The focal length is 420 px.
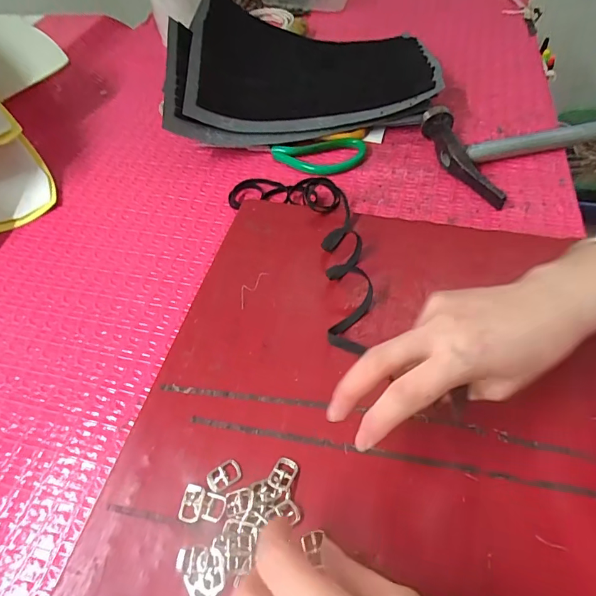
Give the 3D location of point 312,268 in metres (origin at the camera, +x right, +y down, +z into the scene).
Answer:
(0.012, -0.025, 0.353)

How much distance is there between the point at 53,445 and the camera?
0.994 ft

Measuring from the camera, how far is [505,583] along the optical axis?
22.2cm

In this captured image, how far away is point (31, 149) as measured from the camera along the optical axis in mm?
478

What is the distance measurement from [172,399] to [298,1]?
0.697 metres

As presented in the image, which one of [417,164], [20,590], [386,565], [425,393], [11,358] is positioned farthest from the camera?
[417,164]

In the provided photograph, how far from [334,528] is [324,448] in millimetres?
45

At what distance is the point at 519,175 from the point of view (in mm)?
426

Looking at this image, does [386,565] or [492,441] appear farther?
[492,441]

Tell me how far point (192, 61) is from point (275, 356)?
0.379 metres

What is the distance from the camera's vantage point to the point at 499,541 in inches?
9.16

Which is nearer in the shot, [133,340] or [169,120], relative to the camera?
[133,340]

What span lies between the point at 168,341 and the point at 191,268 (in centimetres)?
7.8

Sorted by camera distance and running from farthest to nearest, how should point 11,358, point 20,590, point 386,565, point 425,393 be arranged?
point 11,358, point 20,590, point 386,565, point 425,393

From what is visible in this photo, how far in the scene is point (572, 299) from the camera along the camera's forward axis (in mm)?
225

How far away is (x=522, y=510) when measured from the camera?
0.240 meters

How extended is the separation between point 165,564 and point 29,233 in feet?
1.181

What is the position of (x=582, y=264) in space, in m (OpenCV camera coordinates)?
(0.167, -0.020, 0.250)

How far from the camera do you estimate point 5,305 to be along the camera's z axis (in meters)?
0.386

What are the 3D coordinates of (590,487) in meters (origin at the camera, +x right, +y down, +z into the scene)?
(0.168, 0.109, 0.244)

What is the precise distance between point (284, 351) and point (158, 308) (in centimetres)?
12.8

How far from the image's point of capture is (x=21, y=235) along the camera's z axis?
1.436 ft

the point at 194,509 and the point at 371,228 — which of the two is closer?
the point at 194,509
